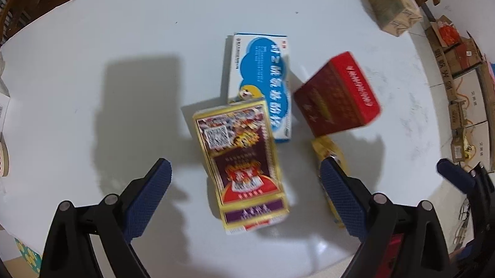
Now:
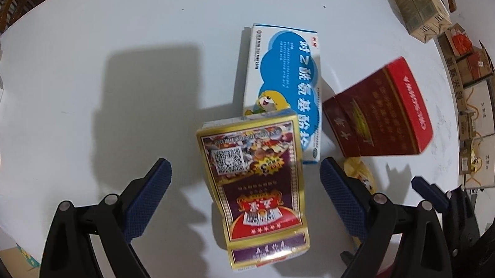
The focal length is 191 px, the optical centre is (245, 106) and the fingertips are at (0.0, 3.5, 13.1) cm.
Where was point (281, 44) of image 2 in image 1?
[256, 48]
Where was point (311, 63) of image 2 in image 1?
[281, 62]
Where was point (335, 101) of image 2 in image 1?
[302, 91]
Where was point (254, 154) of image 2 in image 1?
[236, 131]
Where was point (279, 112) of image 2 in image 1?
[254, 100]
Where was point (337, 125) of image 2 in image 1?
[306, 110]
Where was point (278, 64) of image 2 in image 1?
[254, 64]
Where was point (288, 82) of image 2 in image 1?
[262, 78]
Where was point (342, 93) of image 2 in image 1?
[306, 83]
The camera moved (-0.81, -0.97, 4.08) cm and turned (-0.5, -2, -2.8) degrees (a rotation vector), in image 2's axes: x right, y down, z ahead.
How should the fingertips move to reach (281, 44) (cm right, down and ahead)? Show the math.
In image 1: (256, 48)
Lens distortion: too large to triangulate
Depth ≈ 14.8 cm
Right of the camera ≈ 2.9 cm
Down from the camera ≈ -5.0 cm
From the fingertips = (right, down, depth) − fingertips = (2.9, -5.0, 14.8) − (0.0, 3.5, 13.1) = (2.9, -8.5, 1.7) cm
Between the fingers? no
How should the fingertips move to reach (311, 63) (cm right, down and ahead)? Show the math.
In image 1: (281, 62)
Lens distortion: too large to triangulate
Depth ≈ 14.6 cm
Right of the camera ≈ 5.4 cm
Down from the camera ≈ -3.5 cm
From the fingertips = (right, down, depth) − fingertips = (5.4, -3.5, 14.6) − (0.0, 3.5, 13.1) = (5.4, -7.0, 1.5) cm
Between the fingers? no
